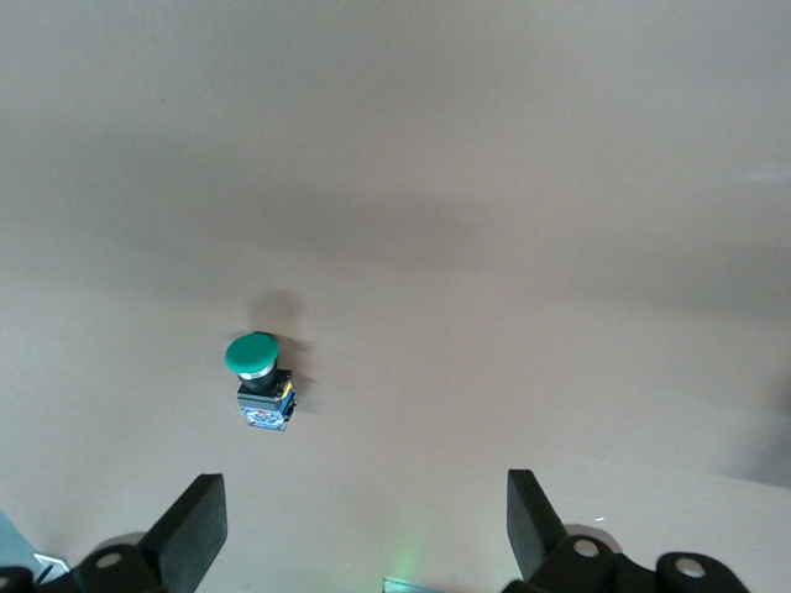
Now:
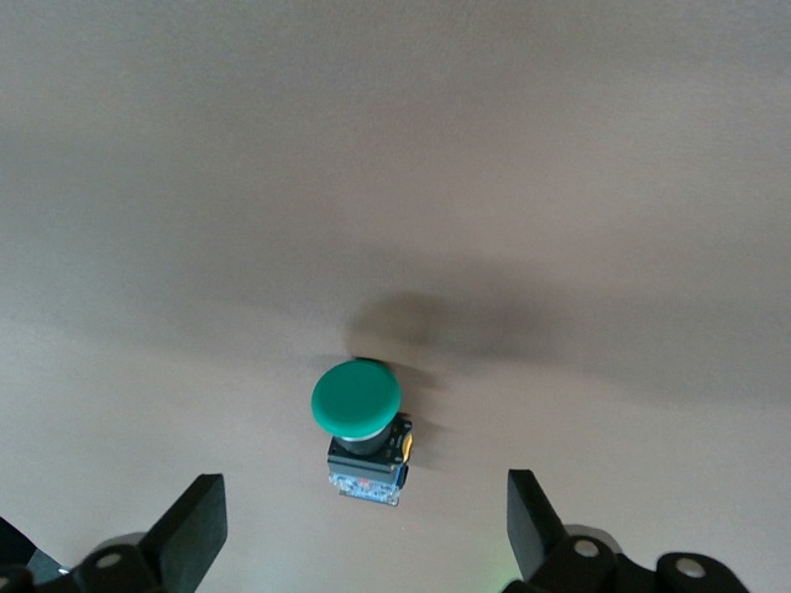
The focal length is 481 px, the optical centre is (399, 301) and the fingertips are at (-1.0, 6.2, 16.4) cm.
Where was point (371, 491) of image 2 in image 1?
[266, 419]
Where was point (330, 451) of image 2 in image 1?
[239, 391]
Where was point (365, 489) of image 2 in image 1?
[263, 419]
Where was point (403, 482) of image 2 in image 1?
[289, 413]
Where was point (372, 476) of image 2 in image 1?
[266, 407]
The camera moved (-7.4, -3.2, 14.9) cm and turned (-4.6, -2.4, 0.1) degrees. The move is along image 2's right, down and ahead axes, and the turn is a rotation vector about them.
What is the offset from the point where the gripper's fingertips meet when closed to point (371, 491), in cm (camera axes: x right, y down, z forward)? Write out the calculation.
In image 1: (266, 419)
Lens distortion: small
With the camera's turn undone = (266, 419) rotated by (4.6, 2.4, -0.1) degrees = (290, 378)
Disparity in y = 378 - 491 = -113 px
Pixels from centre = 378 - 301 = 77 px
Depth = (focal length * move down - pixels from centre * move ahead) / disparity = (481 * (-3.2) - 77 * 14.9) / (-113) = (-1539.2 - 1147.3) / (-113) = -2686.5 / (-113) = 23.8 cm
Right of the camera = (x - centre x) * depth / focal length = (371 - 399) * 23.8 / 481 = -1.4 cm
Down from the camera = (y - centre y) * depth / focal length = (491 - 301) * 23.8 / 481 = 9.4 cm
Offset = (right, down, depth) - fingertips = (-1.4, 9.4, 23.8) - (-1.0, 6.2, 16.4) = (-0.4, 3.2, 7.4) cm
Between the fingers? no
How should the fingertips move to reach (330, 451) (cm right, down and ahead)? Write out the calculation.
In image 1: (239, 391)
Lens distortion: small
With the camera's turn undone = (239, 391) rotated by (4.6, 2.4, -0.1) degrees = (263, 351)
Disparity in y = 351 - 451 = -100 px
Pixels from centre = 351 - 301 = 50 px
Depth = (focal length * move down - pixels from centre * move ahead) / disparity = (481 * (-3.2) - 50 * 14.9) / (-100) = (-1539.2 - 745) / (-100) = -2284.2 / (-100) = 22.8 cm
Right of the camera = (x - centre x) * depth / focal length = (330 - 399) * 22.8 / 481 = -3.3 cm
Down from the camera = (y - centre y) * depth / focal length = (451 - 301) * 22.8 / 481 = 7.1 cm
Offset = (right, down, depth) - fingertips = (-3.3, 7.1, 22.8) - (-1.0, 6.2, 16.4) = (-2.3, 0.9, 6.4) cm
Between the fingers? no
